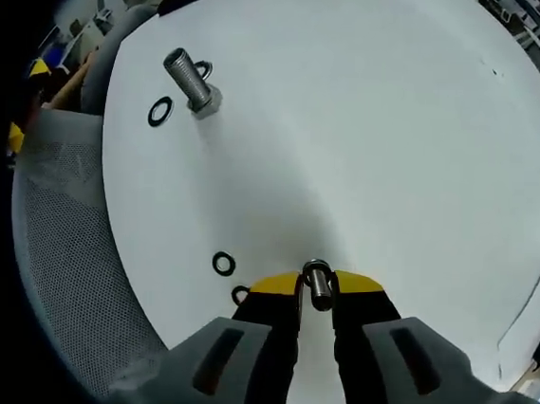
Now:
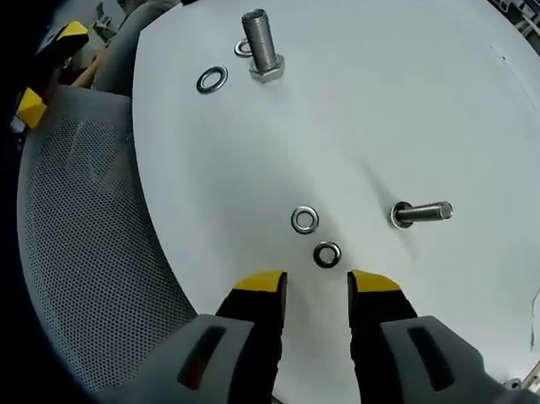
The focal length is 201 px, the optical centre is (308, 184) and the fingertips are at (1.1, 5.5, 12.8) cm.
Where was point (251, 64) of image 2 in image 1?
[188, 100]
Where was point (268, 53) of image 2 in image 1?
[198, 90]
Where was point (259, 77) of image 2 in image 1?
[194, 114]
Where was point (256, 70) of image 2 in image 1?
[192, 107]
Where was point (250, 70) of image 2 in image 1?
[187, 106]
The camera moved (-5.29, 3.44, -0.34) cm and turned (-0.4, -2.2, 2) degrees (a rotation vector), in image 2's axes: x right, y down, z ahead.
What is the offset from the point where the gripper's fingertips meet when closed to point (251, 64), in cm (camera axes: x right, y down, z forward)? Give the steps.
In image 1: (188, 100)
Lens distortion: too large to triangulate
Estimated depth ≈ 15.2 cm
Right of the camera ≈ -5.1 cm
Down from the camera ≈ -10.9 cm
Offset = (right, down, depth) − fingertips = (-5.1, -10.9, 15.2) − (1.1, 5.5, 12.8) = (-6.2, -16.4, 2.4) cm
Between the fingers? no
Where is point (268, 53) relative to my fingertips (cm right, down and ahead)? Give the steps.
In image 1: (198, 90)
Lens distortion: too large to triangulate
Estimated depth ≈ 13.7 cm
Right of the camera ≈ -3.3 cm
Down from the camera ≈ -10.8 cm
Offset = (right, down, depth) − fingertips = (-3.3, -10.8, 13.7) − (1.1, 5.5, 12.8) = (-4.4, -16.3, 0.9) cm
Between the fingers? no
